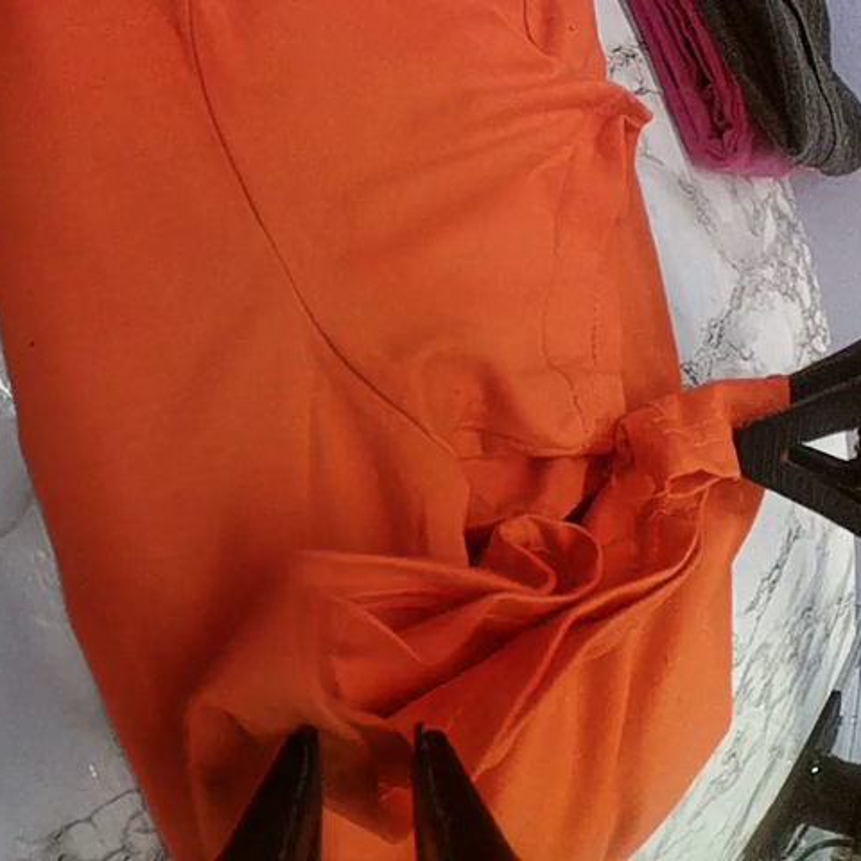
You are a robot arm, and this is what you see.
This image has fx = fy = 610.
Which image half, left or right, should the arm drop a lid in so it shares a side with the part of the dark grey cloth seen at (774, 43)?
Right.

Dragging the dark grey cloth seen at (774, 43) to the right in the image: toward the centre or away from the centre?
Away from the centre.

